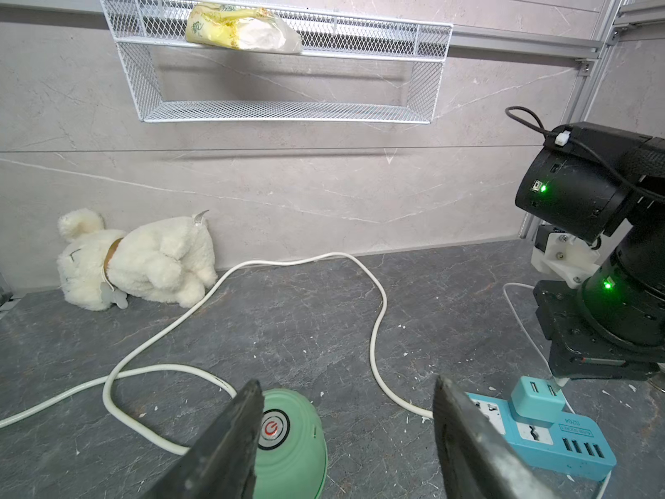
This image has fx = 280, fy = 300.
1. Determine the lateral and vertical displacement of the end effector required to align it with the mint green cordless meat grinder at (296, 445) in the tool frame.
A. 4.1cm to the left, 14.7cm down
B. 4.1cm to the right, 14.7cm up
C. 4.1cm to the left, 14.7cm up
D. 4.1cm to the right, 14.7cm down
A. 4.1cm to the left, 14.7cm down
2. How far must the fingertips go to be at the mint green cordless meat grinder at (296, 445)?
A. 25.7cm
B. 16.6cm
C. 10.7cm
B. 16.6cm
